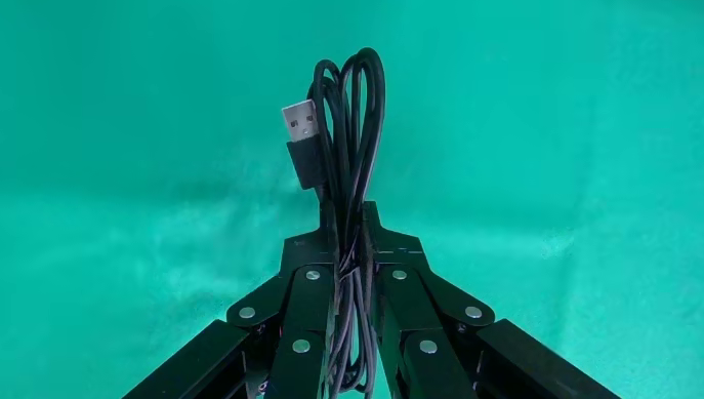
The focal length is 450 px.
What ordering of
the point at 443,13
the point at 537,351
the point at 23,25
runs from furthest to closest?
1. the point at 443,13
2. the point at 23,25
3. the point at 537,351

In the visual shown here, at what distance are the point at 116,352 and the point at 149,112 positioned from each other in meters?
0.119

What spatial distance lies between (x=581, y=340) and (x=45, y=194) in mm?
310

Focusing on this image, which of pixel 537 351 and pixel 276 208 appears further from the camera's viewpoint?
pixel 276 208

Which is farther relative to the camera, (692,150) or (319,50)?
(692,150)

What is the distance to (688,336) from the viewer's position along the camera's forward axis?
0.302 metres

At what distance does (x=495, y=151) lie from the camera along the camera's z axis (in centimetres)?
25.5

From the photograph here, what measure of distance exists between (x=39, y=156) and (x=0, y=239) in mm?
43

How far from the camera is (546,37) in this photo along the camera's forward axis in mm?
256

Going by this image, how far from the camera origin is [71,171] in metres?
0.199

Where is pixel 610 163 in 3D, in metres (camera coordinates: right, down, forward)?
(0.152, -0.021, 0.275)

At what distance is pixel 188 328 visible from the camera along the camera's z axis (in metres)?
0.220

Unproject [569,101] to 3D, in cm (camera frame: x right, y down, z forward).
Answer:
(12.3, -5.6, 26.4)

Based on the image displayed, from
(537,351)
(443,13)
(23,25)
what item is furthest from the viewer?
(443,13)

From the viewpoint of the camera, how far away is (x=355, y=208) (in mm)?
147

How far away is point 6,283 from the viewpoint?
0.196 m

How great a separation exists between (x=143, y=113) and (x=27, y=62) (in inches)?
2.10

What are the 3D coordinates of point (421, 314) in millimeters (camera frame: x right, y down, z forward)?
(15, 25, 98)

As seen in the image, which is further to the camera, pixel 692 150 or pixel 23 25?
pixel 692 150

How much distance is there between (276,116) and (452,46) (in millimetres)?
101

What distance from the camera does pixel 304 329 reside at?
0.302 ft

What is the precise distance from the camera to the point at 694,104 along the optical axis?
28.6cm

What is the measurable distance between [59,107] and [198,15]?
0.249 feet
